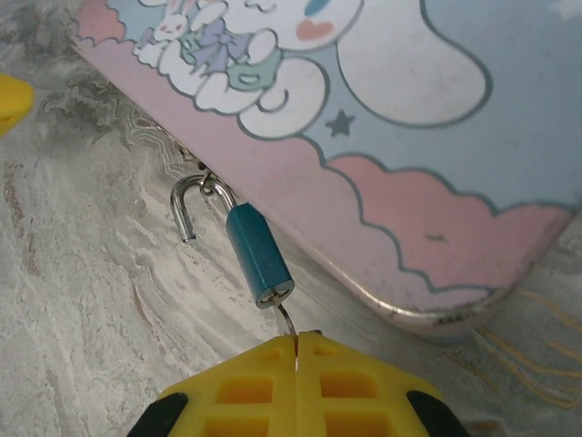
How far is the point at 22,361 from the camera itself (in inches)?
7.07

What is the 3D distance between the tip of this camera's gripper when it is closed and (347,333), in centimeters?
3.6

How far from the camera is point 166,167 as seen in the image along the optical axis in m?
0.193

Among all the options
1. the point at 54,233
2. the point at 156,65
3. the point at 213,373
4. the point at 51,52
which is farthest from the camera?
the point at 51,52

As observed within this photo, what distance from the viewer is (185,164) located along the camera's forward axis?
7.39 inches

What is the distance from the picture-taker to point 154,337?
0.154 metres

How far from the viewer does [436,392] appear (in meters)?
0.064

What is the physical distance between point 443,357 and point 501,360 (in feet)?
0.053

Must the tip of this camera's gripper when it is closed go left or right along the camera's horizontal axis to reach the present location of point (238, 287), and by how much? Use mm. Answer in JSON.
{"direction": "left", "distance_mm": 24}

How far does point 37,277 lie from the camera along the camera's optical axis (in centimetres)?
20.1

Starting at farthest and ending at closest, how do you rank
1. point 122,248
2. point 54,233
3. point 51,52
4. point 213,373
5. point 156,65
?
point 51,52
point 54,233
point 122,248
point 156,65
point 213,373

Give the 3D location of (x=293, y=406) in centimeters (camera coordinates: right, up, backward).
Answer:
(0.0, -3.2, -6.0)

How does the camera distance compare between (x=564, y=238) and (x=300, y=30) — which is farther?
(x=564, y=238)

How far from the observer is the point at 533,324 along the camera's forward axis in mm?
105

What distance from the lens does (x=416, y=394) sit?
0.062 m

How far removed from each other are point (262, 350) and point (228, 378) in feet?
0.041

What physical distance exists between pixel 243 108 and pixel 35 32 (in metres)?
0.402

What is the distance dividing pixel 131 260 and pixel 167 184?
1.70 inches

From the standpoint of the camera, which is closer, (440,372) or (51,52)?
(440,372)

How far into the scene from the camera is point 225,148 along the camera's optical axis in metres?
0.073

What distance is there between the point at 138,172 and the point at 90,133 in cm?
6.9

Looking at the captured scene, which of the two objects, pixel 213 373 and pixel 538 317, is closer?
pixel 213 373

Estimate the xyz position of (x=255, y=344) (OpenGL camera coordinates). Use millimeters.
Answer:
(-14, -48, -135)

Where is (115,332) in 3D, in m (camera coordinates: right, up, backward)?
(-0.083, -0.053, -0.164)

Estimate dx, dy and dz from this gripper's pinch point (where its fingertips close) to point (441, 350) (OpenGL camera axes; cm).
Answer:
(4.6, -0.6, -1.8)

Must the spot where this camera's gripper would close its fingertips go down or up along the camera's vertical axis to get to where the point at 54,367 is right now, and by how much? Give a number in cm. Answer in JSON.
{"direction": "down", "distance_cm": 3.7}

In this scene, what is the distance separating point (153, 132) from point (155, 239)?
7.2cm
